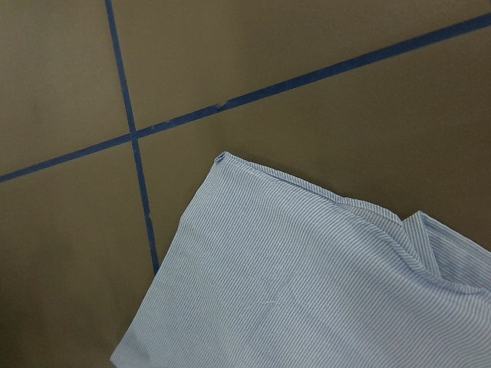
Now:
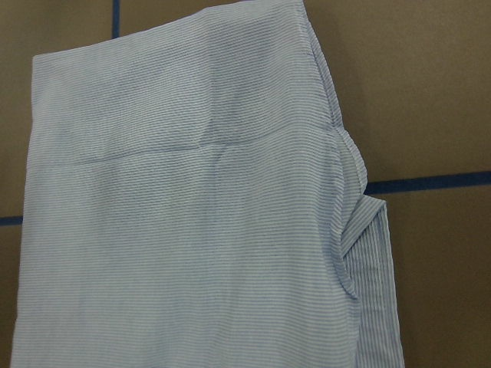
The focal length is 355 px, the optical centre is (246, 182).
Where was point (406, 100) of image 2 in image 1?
out of view
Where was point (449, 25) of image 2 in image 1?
out of view
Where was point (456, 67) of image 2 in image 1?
out of view
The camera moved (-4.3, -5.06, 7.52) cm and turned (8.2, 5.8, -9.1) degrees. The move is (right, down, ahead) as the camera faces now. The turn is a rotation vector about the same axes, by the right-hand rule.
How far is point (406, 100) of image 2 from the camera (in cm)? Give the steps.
Same point in image 1: out of view, so can't triangulate
Depth: about 28.4 cm
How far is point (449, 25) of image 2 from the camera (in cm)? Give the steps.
Same point in image 1: out of view, so can't triangulate
Depth: about 28.4 cm
